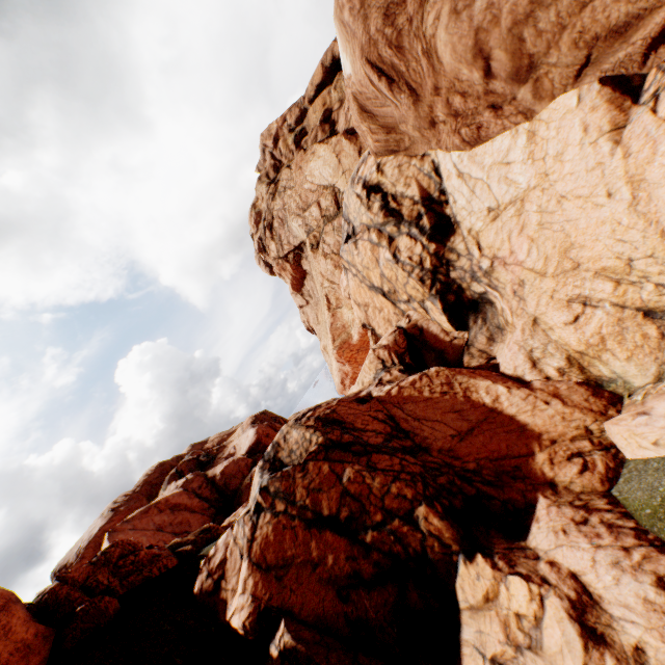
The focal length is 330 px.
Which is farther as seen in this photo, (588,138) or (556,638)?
(588,138)

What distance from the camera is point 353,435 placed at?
8938 mm

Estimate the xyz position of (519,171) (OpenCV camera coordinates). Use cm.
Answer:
(546, -470, 973)

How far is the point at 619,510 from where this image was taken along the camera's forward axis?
542cm

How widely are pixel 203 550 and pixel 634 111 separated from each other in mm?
16164

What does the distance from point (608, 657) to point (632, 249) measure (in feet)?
22.7

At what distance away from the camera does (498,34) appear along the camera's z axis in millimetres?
8164

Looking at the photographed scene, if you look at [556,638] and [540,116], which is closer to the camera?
[556,638]

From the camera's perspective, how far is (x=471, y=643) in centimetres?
545

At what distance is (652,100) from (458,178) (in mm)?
5390

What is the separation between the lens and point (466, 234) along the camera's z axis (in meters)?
11.6

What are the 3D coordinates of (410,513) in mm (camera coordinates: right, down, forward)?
(1643, 3798, 6965)

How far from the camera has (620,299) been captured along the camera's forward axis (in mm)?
7141

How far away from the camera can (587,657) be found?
396 centimetres

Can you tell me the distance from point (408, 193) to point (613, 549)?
12.2 metres

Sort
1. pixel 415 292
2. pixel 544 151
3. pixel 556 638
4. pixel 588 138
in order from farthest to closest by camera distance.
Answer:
1. pixel 415 292
2. pixel 544 151
3. pixel 588 138
4. pixel 556 638

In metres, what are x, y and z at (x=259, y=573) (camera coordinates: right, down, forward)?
(-1.62, 5.32, 7.35)

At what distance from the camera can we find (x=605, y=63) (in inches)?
288

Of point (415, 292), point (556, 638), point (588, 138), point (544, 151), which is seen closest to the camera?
point (556, 638)

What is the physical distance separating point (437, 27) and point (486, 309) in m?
8.28

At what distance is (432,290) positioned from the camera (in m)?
12.3

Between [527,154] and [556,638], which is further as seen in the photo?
[527,154]

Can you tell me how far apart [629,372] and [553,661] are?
5.62 metres
